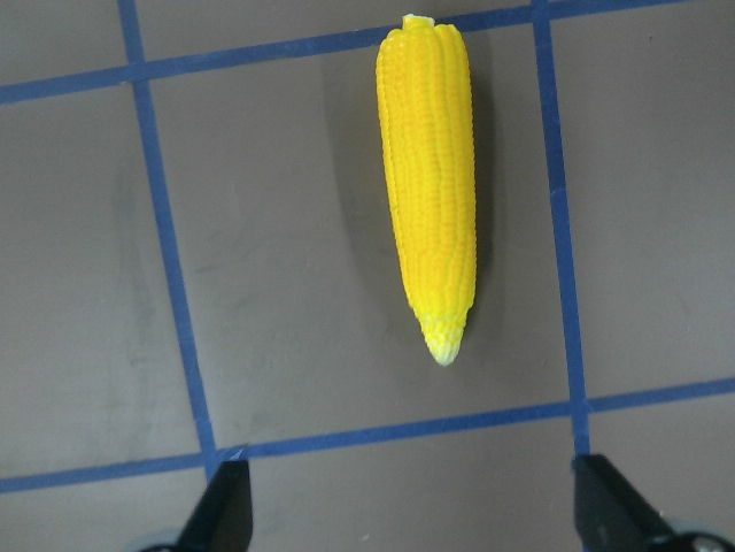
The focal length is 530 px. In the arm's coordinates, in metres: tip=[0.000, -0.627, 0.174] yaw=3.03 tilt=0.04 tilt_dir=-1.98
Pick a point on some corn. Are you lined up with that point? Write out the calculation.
Corn: pixel (422, 68)
Spot straight below the gripper: (388, 352)
Offset right in the picture ~ 0.018 m
Offset up in the picture ~ 0.153 m
Picture right, in the arm's axes = (cos(yaw), sin(yaw)) = (cos(3.03), sin(3.03)) = (-0.994, 0.111)
Picture up, in the arm's axes = (-sin(yaw), cos(yaw)) = (-0.111, -0.994)
Move = offset right * picture right + offset up * picture up = 0.018 * (-0.994, 0.111) + 0.153 * (-0.111, -0.994) = (-0.035, -0.150) m
Target = tip + move = (0.000, -0.627) + (-0.035, -0.150) = (-0.035, -0.777) m
Distance to move = sqrt((-0.035)**2 + (-0.150)**2) = 0.154 m
Lined up (within 0.02 m)? 0.154 >= 0.02, so no
